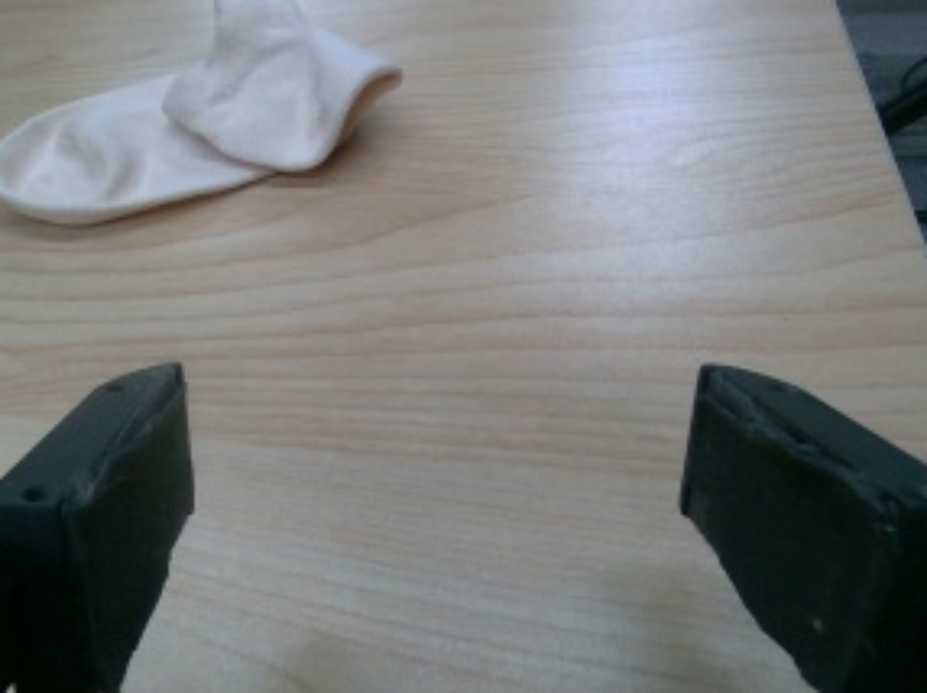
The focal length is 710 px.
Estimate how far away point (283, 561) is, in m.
0.13
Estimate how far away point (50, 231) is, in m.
0.21
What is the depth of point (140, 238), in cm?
20.3
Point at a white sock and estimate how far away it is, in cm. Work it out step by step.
Position in the image: (166, 140)
Edges: (52, 220), (334, 37)
Size in the image = √((334 − 52)² + (220 − 37)²) = 336 px
Actual size ≈ 10.5 cm
Distance from the camera = focal length × actual size ÷ size in the image = 710 × 10.5 ÷ 336 = 22.2 cm
